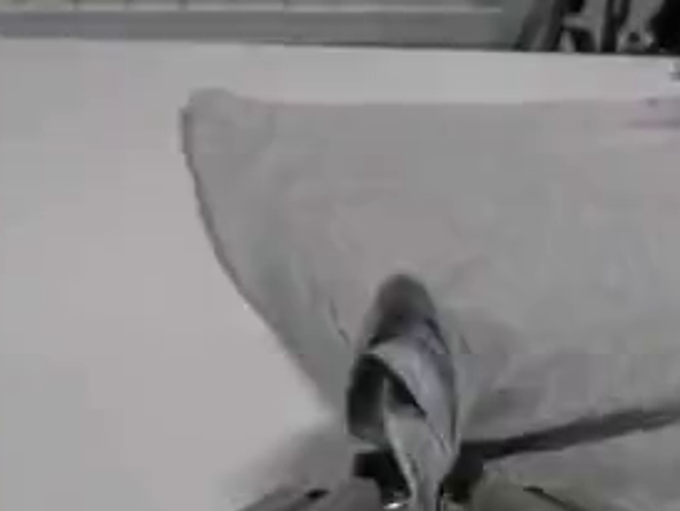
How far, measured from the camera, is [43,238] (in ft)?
1.096

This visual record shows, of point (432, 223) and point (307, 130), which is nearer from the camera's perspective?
point (432, 223)

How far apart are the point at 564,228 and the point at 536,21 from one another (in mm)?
1002

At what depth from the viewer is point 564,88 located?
54.1 centimetres

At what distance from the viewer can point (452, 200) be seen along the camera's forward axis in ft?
1.241

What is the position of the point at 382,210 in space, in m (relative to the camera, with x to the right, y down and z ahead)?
(0.019, -0.020, 0.365)

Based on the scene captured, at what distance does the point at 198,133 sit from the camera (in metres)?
0.425

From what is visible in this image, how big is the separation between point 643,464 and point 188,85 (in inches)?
14.31

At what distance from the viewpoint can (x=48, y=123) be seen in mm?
438

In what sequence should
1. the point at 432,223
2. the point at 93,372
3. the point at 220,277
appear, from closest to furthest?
the point at 93,372, the point at 220,277, the point at 432,223

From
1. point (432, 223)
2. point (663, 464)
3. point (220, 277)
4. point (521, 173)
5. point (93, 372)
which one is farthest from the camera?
point (521, 173)

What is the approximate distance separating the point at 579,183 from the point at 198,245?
0.624 feet

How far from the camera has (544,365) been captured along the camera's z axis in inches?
10.31

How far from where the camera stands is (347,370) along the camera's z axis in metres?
0.269

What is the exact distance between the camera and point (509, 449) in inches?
8.82

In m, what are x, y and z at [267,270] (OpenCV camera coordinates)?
(-0.027, 0.006, 0.319)

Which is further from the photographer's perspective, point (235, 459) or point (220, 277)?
point (220, 277)

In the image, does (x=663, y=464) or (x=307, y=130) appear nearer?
(x=663, y=464)

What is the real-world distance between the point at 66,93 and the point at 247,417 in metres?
0.297

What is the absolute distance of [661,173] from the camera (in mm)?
421

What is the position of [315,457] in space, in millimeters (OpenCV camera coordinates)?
(-7, 58, 234)

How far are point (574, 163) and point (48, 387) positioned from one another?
0.284 meters

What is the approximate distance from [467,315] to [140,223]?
5.72 inches
